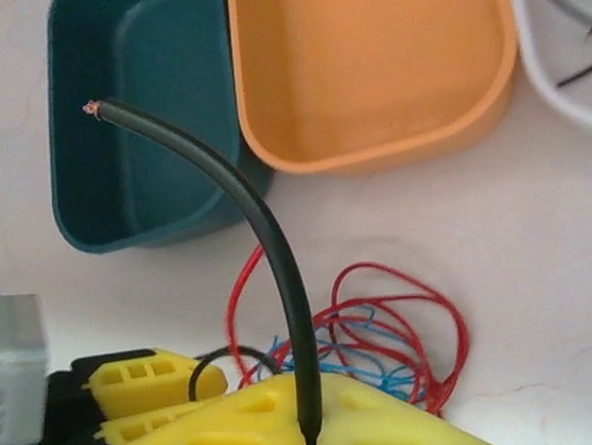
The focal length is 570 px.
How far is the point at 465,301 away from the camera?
0.329 metres

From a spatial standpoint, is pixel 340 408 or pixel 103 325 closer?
pixel 340 408

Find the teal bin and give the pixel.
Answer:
[135,74]

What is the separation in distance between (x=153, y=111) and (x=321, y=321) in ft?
0.747

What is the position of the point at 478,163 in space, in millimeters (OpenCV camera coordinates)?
(110, -35, 337)

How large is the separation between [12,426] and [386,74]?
11.40 inches

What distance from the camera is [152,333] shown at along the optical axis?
0.435 m

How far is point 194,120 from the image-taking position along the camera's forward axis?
444 mm

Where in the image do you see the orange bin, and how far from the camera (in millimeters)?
(364, 16), 386 millimeters

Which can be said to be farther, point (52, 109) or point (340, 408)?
point (52, 109)

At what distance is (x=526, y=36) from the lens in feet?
0.885

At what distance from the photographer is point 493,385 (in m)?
0.316

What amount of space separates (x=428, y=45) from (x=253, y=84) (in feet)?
0.378

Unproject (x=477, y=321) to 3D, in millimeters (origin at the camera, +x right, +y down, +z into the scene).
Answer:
(104, 56, 324)

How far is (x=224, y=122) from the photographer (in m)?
0.428

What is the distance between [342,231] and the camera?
1.223 ft

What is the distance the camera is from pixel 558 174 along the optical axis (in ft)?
1.035

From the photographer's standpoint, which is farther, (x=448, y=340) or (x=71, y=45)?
(x=71, y=45)

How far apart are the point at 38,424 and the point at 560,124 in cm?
29.6
